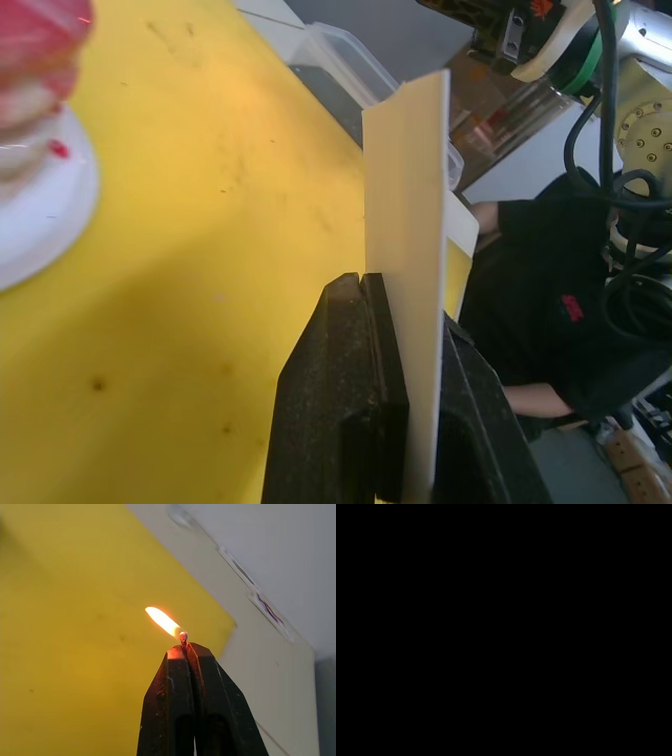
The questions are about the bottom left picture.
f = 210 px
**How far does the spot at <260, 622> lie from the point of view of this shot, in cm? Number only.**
51.2

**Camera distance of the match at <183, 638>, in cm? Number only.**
10.6

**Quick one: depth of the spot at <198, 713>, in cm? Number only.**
6.4

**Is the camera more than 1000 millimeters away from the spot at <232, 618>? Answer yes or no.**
No

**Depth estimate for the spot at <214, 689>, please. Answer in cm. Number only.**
6.5

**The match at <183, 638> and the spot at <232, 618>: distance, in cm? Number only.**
34.7

